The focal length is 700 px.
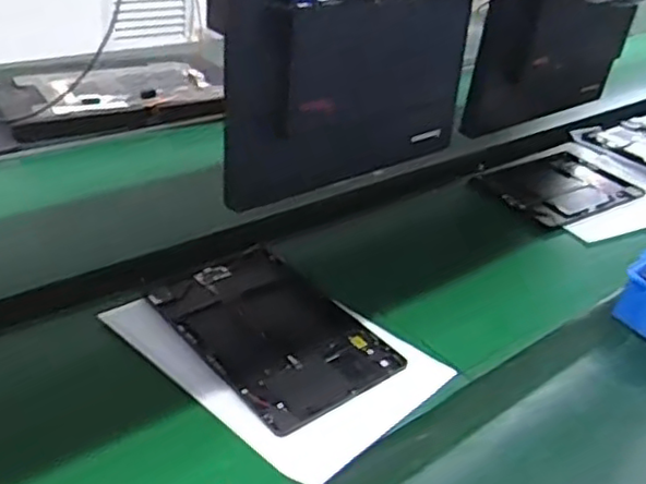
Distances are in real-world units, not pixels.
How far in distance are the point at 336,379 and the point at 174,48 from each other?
952 millimetres

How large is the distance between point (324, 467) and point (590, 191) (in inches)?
23.58

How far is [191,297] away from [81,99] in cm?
50.4

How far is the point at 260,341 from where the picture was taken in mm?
690

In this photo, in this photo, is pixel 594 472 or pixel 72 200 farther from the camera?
pixel 72 200

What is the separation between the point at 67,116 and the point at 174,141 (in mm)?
175

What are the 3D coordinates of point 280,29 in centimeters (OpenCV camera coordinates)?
(-4.3, -21.7, 71.4)

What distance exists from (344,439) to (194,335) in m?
0.191

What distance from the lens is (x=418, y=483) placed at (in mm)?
542

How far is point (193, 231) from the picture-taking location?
48.79 inches

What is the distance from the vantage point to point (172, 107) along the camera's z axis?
113.3 cm

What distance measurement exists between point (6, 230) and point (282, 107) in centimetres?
68.6

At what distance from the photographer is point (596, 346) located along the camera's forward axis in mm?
682

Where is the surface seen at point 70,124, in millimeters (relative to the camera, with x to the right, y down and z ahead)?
(-388, -180, 1080)

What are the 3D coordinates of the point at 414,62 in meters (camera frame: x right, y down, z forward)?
(0.112, -0.221, 0.854)

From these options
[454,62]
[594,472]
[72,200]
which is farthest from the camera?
[72,200]

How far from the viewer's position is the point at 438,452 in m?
0.572

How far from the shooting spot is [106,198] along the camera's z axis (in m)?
1.227

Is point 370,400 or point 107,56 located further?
point 107,56

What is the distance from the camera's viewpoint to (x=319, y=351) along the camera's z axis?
681mm

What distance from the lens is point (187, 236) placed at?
1240mm

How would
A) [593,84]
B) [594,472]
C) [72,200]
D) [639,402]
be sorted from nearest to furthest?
[594,472]
[639,402]
[593,84]
[72,200]
